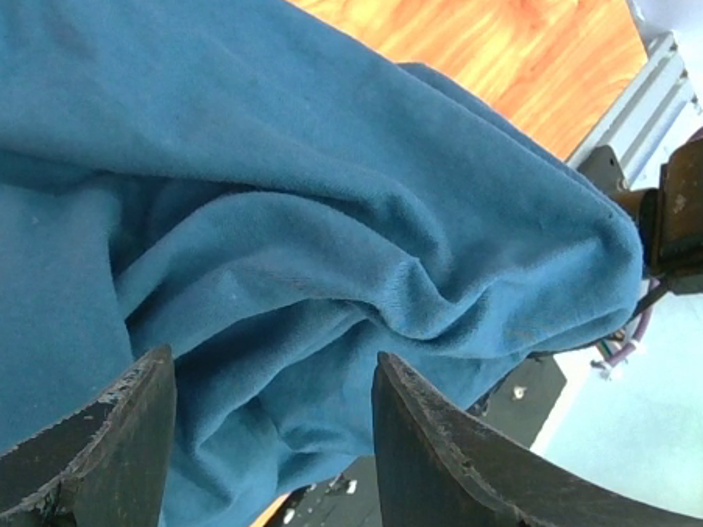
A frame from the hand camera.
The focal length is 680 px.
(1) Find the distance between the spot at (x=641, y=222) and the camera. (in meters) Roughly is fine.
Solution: 0.46
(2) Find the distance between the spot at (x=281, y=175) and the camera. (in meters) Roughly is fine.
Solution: 0.19
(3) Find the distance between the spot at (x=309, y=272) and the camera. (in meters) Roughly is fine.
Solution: 0.17
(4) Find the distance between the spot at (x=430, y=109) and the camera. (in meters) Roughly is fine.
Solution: 0.22
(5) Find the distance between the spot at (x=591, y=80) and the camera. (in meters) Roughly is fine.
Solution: 0.58
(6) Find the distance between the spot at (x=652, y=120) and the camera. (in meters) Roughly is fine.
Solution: 0.65
